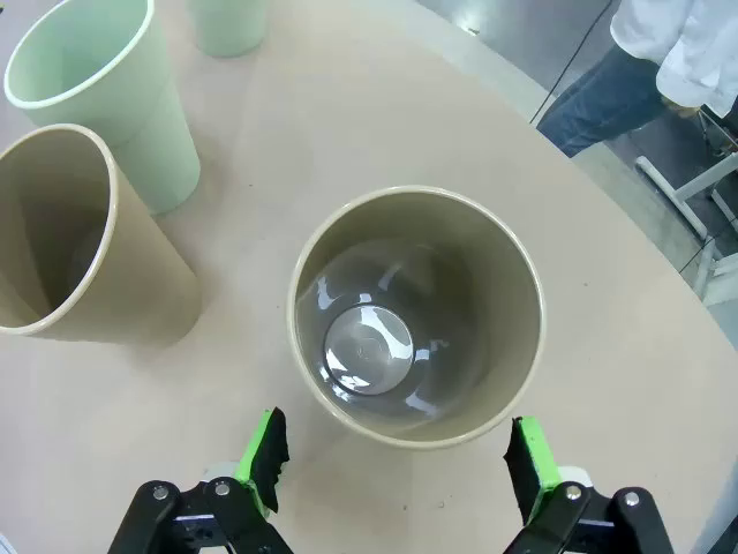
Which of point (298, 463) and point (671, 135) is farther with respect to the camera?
point (671, 135)

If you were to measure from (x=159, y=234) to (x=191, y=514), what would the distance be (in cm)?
14.6

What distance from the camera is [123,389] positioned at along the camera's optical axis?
25.7 centimetres

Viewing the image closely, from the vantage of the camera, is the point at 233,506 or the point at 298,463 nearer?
the point at 233,506

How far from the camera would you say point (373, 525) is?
0.843ft

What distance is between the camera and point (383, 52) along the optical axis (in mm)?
345

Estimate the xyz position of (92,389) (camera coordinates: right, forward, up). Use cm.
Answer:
(-20.5, 25.4, -7.4)

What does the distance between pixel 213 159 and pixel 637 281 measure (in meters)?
0.382

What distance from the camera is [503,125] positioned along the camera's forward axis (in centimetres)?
34.1

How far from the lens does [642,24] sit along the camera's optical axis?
522 mm

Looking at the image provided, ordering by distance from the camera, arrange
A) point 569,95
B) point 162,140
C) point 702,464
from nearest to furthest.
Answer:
1. point 162,140
2. point 702,464
3. point 569,95

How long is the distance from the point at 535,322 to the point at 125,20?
0.834 feet

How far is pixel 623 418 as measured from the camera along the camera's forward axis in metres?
0.294

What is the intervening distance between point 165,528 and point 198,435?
20.3 cm

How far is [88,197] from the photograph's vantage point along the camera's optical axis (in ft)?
0.616

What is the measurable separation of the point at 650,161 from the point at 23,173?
2034 mm

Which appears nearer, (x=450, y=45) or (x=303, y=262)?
(x=303, y=262)

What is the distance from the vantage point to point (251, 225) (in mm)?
294

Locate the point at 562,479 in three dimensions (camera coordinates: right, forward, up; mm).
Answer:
(49, 90, -48)

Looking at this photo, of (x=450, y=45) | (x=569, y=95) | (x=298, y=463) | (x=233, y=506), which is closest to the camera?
(x=233, y=506)

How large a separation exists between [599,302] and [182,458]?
1.139 ft

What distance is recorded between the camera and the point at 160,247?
18.2cm

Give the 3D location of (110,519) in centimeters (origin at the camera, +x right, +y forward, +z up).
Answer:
(-19.4, 23.3, -17.3)
